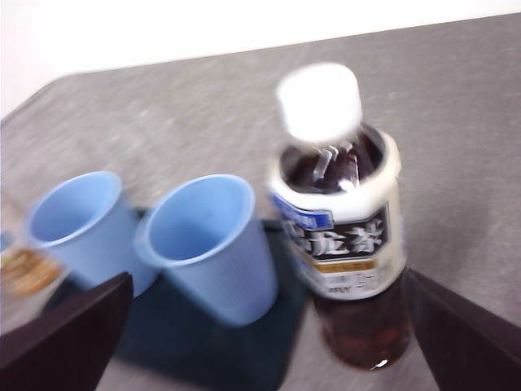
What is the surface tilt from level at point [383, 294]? 90 degrees.
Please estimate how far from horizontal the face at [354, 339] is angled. 90 degrees.
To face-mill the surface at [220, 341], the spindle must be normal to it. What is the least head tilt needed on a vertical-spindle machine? 2 degrees.
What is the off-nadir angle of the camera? 48 degrees.
